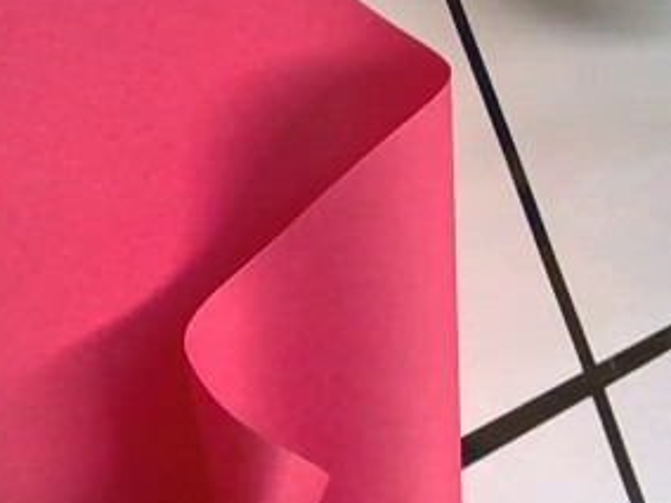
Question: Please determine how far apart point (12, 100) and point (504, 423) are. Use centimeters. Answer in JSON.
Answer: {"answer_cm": 8.2}

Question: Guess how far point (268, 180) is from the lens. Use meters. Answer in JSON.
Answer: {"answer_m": 0.119}

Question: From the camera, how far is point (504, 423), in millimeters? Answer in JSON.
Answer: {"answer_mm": 138}

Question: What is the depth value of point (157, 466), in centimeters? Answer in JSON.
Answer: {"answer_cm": 9.7}

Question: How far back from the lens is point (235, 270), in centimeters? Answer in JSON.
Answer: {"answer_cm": 11.2}

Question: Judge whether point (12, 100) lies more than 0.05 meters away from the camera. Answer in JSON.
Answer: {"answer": true}

